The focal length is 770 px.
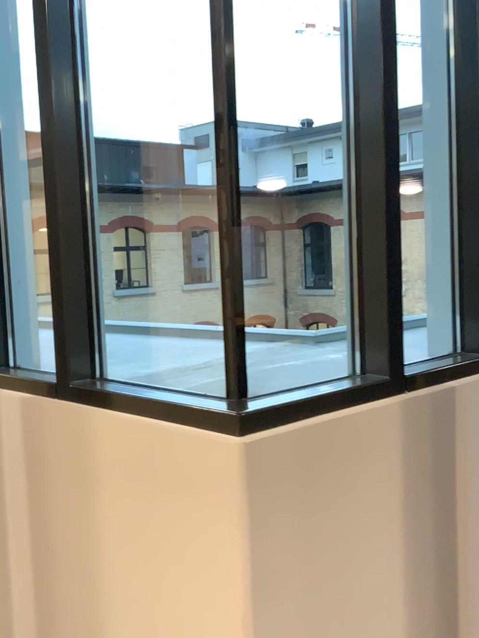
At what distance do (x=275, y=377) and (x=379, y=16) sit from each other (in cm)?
116

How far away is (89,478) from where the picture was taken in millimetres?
2156

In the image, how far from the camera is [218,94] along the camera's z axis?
5.91 feet

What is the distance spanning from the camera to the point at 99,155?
2341 millimetres

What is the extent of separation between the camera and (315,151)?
2.21 m

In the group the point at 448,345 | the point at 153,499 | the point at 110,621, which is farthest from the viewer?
the point at 448,345

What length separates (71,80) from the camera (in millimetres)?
2150

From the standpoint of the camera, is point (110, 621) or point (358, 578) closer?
point (358, 578)

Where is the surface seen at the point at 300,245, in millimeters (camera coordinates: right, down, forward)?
(175, -212, 2206)

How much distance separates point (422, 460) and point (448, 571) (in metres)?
0.39

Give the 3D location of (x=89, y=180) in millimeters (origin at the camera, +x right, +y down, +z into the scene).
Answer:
(-446, -410, 2244)

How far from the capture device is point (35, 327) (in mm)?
2655

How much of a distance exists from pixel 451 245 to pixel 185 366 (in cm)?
101

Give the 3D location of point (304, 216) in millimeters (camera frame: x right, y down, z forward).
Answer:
(185, -293, 2195)

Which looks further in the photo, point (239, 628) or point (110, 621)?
point (110, 621)

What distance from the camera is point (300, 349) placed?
2.63m

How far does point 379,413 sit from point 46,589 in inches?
47.3

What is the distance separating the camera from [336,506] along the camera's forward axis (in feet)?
6.34

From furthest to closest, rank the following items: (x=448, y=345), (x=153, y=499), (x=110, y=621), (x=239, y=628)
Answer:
(x=448, y=345) > (x=110, y=621) > (x=153, y=499) > (x=239, y=628)

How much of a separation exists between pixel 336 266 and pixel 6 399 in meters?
1.15

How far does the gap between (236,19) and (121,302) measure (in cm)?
218

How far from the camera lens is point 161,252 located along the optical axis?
7.67 ft
